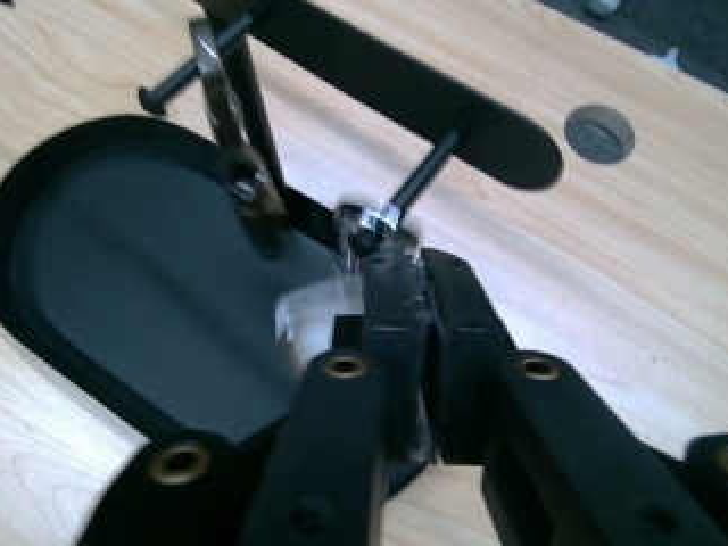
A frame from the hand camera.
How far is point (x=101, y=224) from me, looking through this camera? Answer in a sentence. I'd estimate 31.4 cm.
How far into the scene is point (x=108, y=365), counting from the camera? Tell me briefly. Depth: 28.6 cm.
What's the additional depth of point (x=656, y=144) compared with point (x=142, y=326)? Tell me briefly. Something like 4.9 cm.
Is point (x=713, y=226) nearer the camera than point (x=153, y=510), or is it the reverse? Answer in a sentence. Point (x=153, y=510) is closer.
